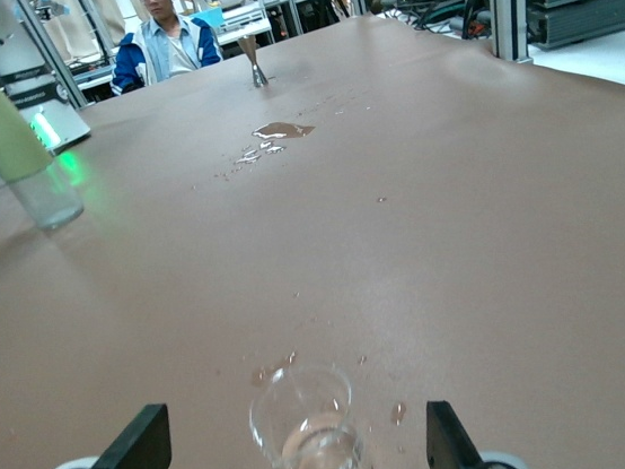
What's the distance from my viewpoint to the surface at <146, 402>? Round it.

Looks like 0.31 metres.

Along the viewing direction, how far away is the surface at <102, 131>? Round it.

The camera is 1.22 metres from the surface at <102, 131>.

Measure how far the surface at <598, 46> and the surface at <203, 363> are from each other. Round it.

Straight line: 0.78 metres.

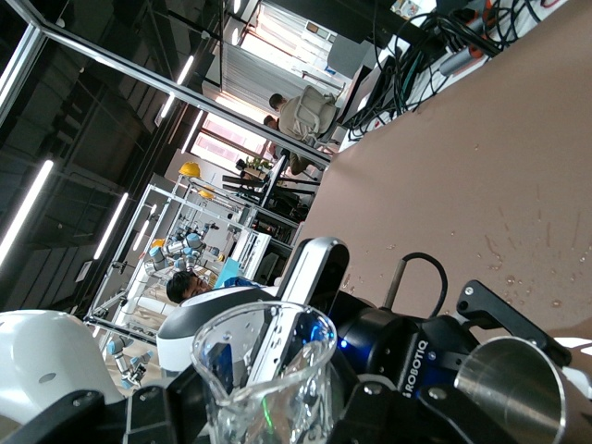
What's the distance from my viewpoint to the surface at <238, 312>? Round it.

Looks like 0.15 metres.

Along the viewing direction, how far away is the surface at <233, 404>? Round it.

The camera is 0.12 metres from the surface at <233, 404>.

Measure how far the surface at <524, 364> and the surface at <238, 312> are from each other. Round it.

Straight line: 0.13 metres.

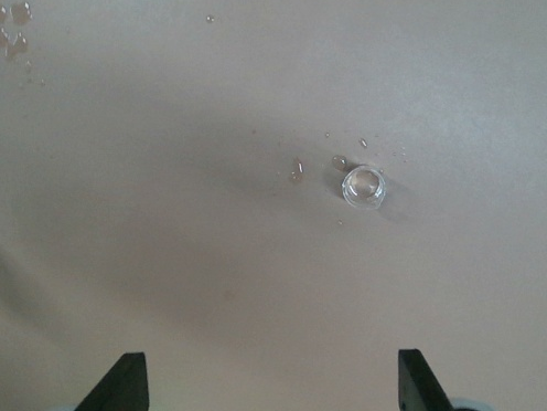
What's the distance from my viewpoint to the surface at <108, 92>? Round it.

Looks like 0.61 metres.

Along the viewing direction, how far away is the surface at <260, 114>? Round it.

The camera is 0.57 metres from the surface at <260, 114>.

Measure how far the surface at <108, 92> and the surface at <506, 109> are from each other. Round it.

Straight line: 0.53 metres.

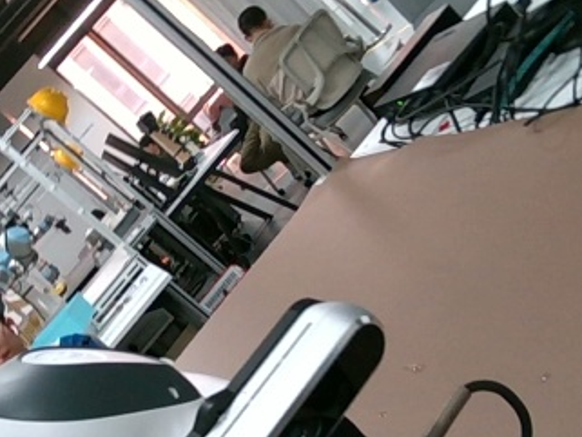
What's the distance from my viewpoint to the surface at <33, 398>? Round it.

Looks like 0.27 metres.

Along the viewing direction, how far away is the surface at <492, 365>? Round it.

The camera is 0.57 metres from the surface at <492, 365>.

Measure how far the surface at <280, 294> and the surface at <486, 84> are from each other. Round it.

Straight line: 0.44 metres.

